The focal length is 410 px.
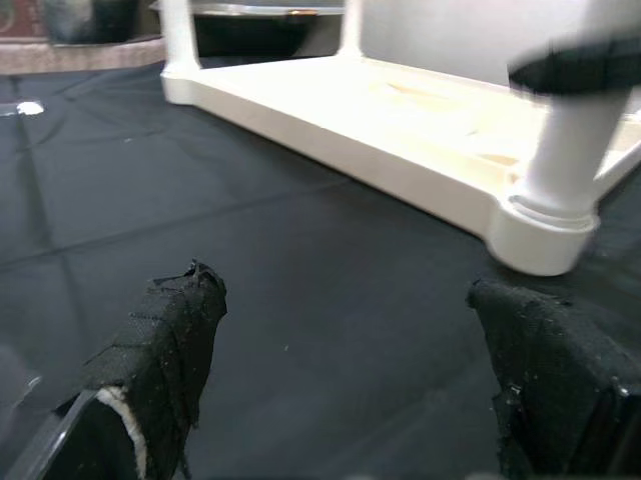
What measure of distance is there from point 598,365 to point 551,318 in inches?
0.52

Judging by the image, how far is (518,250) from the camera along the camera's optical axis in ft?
0.768

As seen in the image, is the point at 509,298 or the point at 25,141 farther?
the point at 25,141

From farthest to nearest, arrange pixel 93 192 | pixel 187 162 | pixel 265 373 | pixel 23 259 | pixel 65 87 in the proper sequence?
1. pixel 65 87
2. pixel 187 162
3. pixel 93 192
4. pixel 23 259
5. pixel 265 373

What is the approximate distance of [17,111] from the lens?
0.454 metres

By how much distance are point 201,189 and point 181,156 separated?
0.074m

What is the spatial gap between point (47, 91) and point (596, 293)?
64.1cm

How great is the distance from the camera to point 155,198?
0.969 ft

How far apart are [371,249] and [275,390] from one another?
11.4 cm

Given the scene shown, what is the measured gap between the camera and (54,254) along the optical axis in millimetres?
232

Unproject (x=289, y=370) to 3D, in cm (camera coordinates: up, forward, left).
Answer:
(-5.4, 16.9, 1.4)

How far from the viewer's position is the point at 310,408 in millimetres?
154

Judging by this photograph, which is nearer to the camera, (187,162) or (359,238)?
(359,238)

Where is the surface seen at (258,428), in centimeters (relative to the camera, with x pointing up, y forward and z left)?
(-6.7, 14.6, 2.3)

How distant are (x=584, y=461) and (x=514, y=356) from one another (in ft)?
0.075

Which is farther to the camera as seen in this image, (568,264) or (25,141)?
(25,141)

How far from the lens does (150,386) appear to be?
0.214 ft

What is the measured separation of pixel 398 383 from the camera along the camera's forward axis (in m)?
0.165

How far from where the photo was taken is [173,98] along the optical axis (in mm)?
518

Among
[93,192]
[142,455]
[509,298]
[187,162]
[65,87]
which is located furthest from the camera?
[65,87]

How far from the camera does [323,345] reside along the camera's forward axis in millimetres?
181

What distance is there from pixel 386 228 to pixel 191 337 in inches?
8.05

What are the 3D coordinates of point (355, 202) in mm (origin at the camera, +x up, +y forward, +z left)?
(28, 302, -23)
